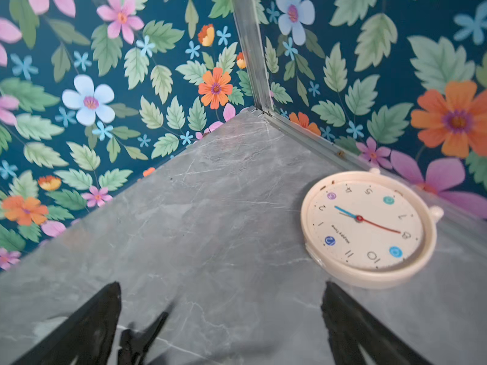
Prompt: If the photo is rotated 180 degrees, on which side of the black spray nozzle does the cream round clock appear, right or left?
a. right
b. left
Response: b

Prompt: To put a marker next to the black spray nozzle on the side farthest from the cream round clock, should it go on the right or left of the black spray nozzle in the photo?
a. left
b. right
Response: a

